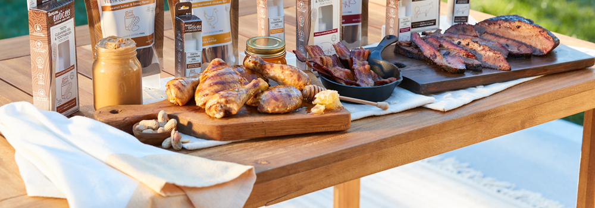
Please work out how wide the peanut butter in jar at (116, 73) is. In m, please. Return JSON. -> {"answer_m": 0.08}
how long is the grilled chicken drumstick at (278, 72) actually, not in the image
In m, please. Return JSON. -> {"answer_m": 0.11}
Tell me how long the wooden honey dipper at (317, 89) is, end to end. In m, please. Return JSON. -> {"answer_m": 0.14}
